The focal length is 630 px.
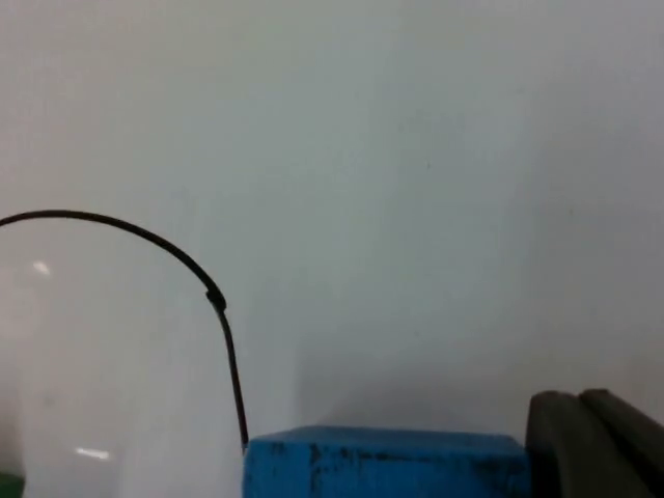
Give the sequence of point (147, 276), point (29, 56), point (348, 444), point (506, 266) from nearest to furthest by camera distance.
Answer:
point (348, 444) < point (506, 266) < point (147, 276) < point (29, 56)

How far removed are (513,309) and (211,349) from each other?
0.080 m

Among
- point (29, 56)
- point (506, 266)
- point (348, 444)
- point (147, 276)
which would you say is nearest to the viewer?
point (348, 444)

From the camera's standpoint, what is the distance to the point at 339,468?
108mm

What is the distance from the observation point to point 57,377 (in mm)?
180

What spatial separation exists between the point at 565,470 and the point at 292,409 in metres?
0.086

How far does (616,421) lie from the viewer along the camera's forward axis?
0.104 metres

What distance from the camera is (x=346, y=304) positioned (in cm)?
16.7

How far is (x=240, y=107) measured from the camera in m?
0.186

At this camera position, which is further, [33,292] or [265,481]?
[33,292]

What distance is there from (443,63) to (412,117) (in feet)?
0.057

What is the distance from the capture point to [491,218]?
16.3 cm

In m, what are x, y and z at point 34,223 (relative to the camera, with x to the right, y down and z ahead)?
(-0.089, -0.013, 0.193)

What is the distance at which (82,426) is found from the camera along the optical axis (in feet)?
0.576

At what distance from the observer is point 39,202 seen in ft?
0.636

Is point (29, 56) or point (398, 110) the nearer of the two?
point (398, 110)

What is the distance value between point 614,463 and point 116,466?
129mm

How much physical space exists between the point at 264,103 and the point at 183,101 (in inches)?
1.01

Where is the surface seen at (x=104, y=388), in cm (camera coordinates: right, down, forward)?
(-6.3, 3.4, 17.7)

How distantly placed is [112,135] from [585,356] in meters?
0.147

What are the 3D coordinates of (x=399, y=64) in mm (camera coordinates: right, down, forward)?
(19, -57, 178)

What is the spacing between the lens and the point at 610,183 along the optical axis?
159mm

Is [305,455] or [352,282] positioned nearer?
[305,455]
